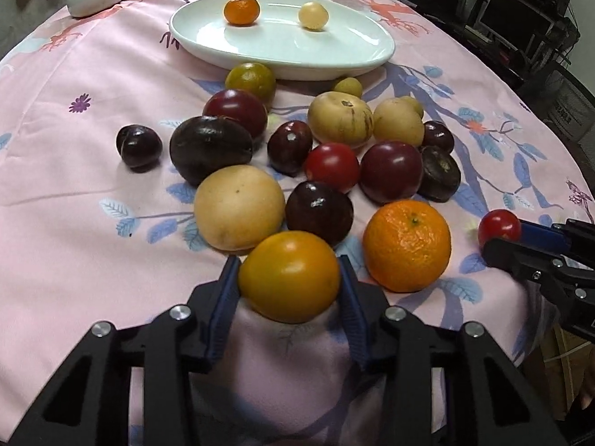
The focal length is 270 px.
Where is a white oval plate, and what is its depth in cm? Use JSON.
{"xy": [283, 38], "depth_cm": 28.3}
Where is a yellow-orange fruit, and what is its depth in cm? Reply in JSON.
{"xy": [289, 276], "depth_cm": 9.5}
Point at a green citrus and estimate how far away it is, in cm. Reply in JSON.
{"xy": [250, 79], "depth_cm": 17.7}
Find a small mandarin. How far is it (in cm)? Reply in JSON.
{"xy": [241, 10], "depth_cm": 27.7}
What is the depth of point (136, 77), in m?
0.220
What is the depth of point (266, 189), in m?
0.131
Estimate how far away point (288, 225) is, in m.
0.132
